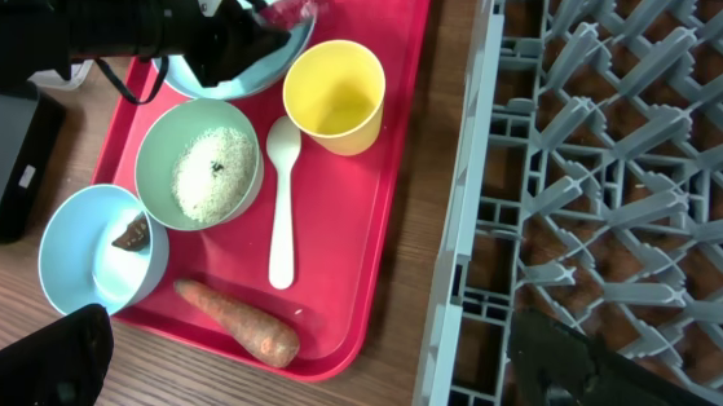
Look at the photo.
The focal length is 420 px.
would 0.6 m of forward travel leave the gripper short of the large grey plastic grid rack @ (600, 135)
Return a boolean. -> False
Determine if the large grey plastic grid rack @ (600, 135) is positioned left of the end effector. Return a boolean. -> False
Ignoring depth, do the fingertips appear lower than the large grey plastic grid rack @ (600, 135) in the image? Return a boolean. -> True
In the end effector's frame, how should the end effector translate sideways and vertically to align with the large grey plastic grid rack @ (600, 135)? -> 0.222 m to the right / 0.036 m down
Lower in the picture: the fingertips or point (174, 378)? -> Point (174, 378)
